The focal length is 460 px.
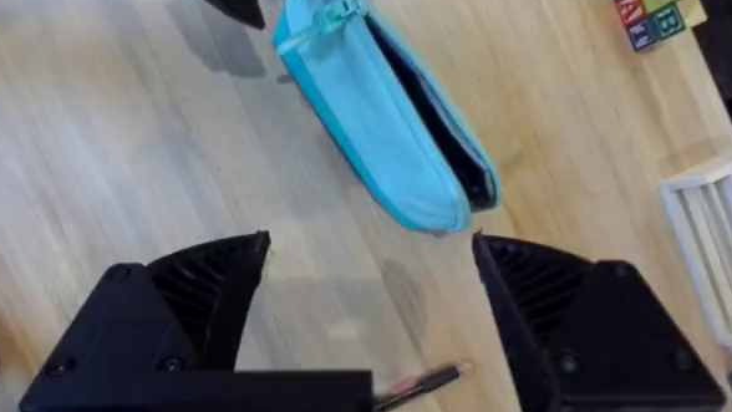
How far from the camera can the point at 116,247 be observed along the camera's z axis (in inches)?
13.42

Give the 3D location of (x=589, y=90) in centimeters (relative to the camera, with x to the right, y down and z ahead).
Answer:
(23.0, -12.0, 46.8)

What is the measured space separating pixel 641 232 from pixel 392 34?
342 mm

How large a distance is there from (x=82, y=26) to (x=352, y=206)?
0.252 metres

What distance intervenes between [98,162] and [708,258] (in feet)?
1.892

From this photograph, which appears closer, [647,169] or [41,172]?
[41,172]

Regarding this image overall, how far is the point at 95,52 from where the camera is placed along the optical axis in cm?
34.9

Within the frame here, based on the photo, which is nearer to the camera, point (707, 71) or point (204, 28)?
point (204, 28)

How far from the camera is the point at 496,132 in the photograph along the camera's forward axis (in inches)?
17.10

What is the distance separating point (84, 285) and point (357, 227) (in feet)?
0.693

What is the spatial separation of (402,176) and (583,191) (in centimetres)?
21.4

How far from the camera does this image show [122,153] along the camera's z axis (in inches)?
13.69

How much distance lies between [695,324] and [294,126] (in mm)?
458

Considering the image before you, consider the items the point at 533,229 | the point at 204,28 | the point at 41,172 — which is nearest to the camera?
the point at 41,172

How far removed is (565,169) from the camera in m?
0.452

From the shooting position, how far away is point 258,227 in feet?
1.212

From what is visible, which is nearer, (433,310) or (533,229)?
(433,310)

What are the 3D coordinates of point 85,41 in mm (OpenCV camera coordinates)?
(-215, -126, 347)

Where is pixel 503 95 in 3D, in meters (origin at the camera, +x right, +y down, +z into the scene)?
(0.133, -0.107, 0.440)

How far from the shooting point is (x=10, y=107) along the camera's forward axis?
0.331m

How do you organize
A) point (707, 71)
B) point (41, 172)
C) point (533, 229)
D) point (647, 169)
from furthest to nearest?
point (707, 71) → point (647, 169) → point (533, 229) → point (41, 172)

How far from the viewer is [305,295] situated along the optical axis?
0.374 m

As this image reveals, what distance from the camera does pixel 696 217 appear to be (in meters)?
0.469
